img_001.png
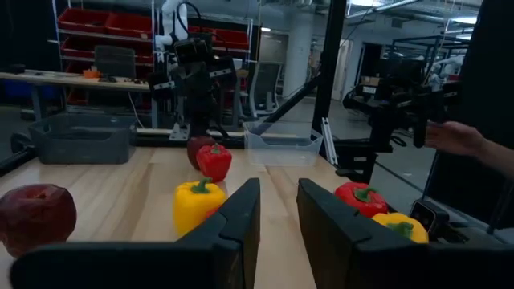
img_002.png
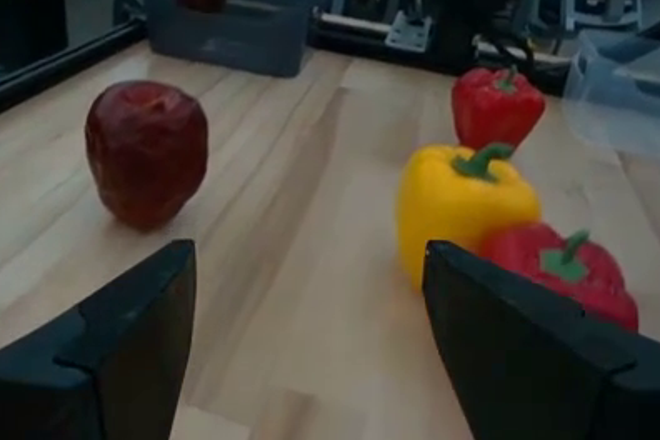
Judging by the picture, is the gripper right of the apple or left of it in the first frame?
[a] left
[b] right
b
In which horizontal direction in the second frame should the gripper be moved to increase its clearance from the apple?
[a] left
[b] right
b
